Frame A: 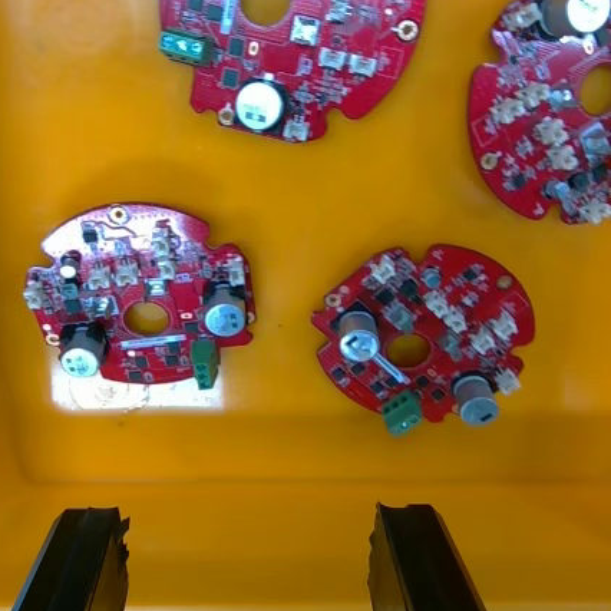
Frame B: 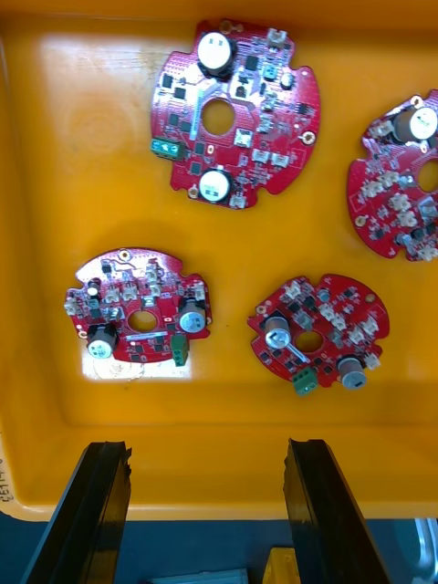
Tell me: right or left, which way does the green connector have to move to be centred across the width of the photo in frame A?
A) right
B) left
B
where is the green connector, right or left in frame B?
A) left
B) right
B
